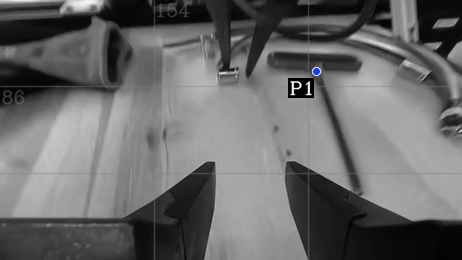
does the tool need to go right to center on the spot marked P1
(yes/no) Yes
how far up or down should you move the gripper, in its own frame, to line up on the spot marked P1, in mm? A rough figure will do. 32 mm up
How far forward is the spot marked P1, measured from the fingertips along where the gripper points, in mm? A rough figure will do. 154 mm
